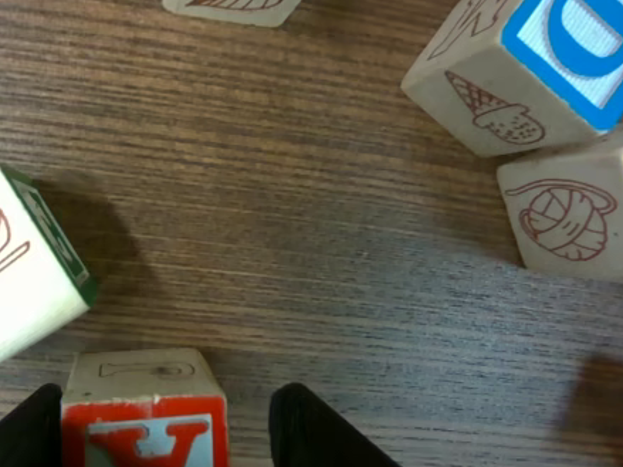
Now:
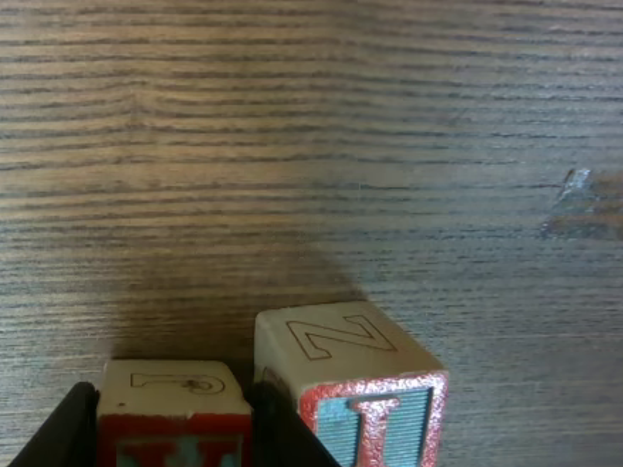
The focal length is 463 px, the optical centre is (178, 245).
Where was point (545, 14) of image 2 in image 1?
out of view
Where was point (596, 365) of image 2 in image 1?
out of view
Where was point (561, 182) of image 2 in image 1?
out of view
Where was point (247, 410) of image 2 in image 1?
on the gripper
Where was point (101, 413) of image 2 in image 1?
on the gripper
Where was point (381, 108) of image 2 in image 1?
out of view
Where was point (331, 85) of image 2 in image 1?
out of view
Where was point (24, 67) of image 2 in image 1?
out of view
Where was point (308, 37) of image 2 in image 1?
out of view
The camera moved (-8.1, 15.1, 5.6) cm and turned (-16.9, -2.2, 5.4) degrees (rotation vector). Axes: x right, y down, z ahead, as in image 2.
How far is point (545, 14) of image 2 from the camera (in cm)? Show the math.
Same point in image 1: out of view, so can't triangulate
Depth ≈ 9.7 cm
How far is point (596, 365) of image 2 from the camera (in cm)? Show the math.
Same point in image 1: out of view, so can't triangulate
Depth ≈ 12.9 cm
